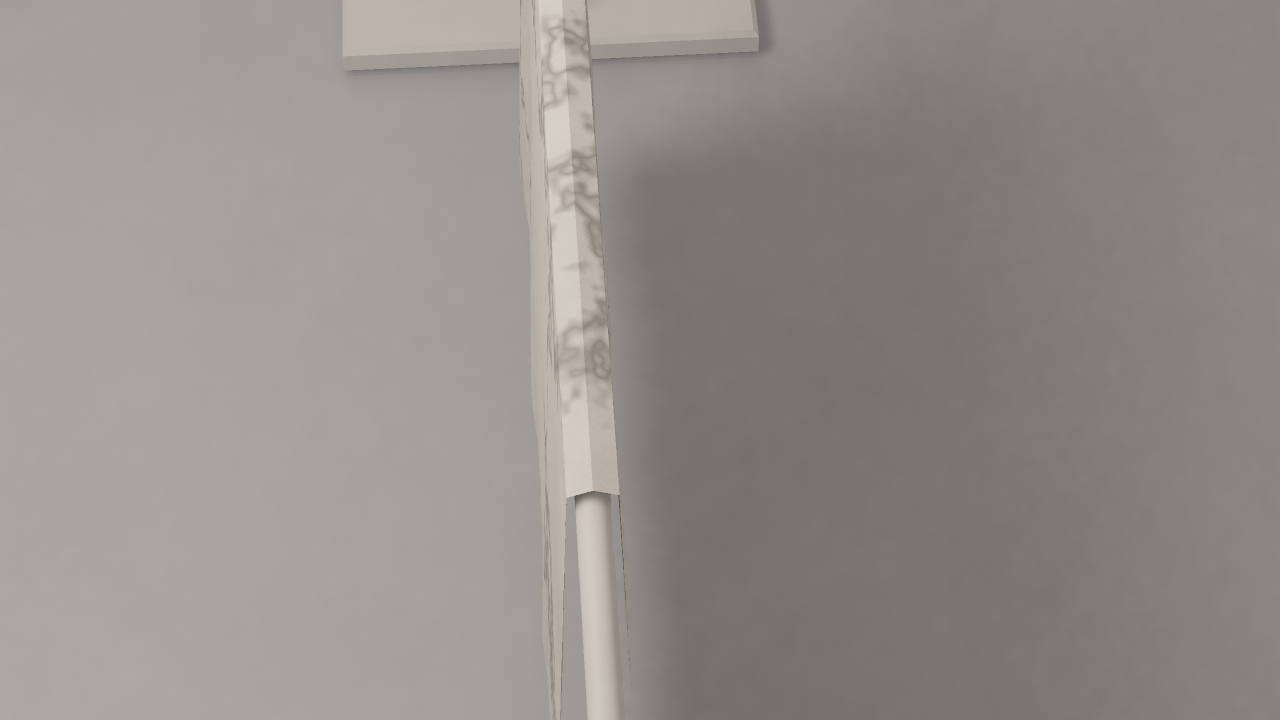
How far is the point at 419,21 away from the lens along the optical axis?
3.590 feet

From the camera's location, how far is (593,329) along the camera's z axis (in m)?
0.703

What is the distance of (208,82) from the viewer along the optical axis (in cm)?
109.1

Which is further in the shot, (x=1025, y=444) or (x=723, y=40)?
(x=723, y=40)

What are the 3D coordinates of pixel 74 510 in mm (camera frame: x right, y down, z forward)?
(-194, 52, 973)

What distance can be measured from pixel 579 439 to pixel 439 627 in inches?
10.89

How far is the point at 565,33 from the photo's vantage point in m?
0.761

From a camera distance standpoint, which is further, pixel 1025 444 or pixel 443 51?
pixel 443 51

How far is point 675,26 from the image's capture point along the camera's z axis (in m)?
1.092

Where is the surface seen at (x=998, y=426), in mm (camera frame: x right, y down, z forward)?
(126, 23, 994)

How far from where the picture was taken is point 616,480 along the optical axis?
0.677 meters

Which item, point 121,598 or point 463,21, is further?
point 463,21

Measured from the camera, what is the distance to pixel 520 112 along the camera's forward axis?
96.4 cm

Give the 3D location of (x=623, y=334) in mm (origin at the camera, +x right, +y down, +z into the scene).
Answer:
(-6, -9, 1019)

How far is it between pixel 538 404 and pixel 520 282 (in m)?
0.148

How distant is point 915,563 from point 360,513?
7.48 inches

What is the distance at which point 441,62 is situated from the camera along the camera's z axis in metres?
1.092

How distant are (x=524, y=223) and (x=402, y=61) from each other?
0.090 meters

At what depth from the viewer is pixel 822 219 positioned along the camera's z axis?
1050 millimetres

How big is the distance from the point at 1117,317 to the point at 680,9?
0.692 ft

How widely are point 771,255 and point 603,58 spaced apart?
11.4 centimetres
